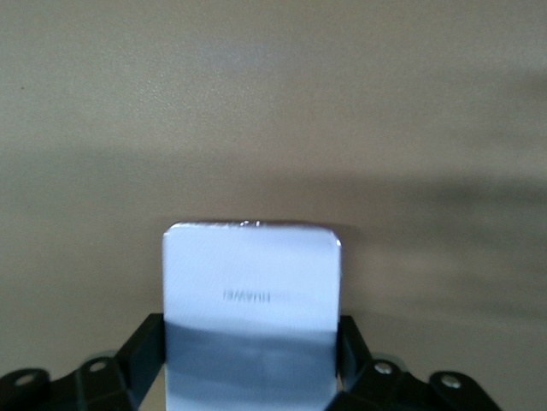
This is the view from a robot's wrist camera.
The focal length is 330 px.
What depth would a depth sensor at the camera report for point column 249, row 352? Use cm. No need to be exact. Approximately 13 cm.
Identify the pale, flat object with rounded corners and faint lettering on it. It looks like a smartphone, seen from the back.
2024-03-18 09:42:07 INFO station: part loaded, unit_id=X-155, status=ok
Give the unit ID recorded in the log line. X-155
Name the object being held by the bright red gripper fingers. The gripper fingers are black, not red; they hold a pale phone.
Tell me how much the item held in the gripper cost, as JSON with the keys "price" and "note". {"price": null, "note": "The price can't be told from the photo."}
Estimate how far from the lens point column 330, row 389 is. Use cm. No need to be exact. Roughly 13 cm.
